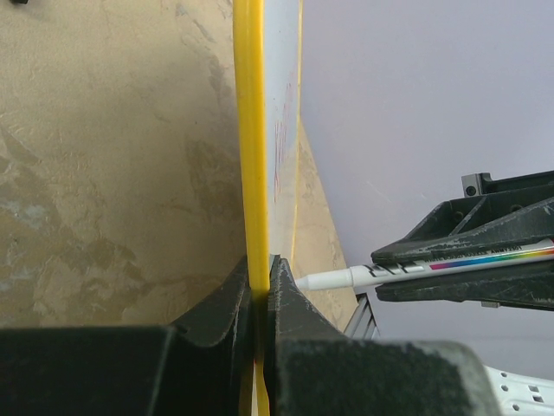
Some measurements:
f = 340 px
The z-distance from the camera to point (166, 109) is 30 cm.
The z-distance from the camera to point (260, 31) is 7 cm.
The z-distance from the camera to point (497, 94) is 57 cm.
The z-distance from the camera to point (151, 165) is 26 cm.
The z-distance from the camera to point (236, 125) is 41 cm.
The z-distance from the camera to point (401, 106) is 63 cm.
